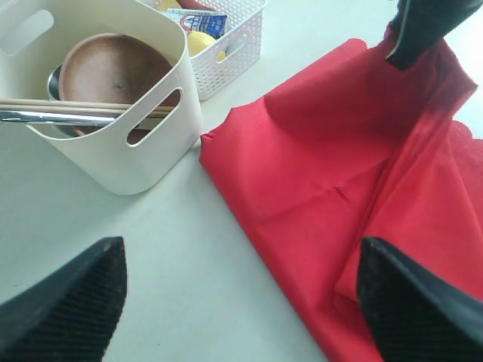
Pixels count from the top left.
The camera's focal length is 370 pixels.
**Before approaching the plate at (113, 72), how far must I move horizontally and vertically to be lined up in centimeters? Roughly is fine. Write numbers in words.**
left: fourteen centimetres, up: two centimetres

**Figure out the distance from the fingertips to the silver knife. Use centimeters. Roughly is fine. Write numbers in words.**
thirty centimetres

**depth of the plate
Use centimeters. Roughly is fine. Write numbers in words.**
forty-two centimetres

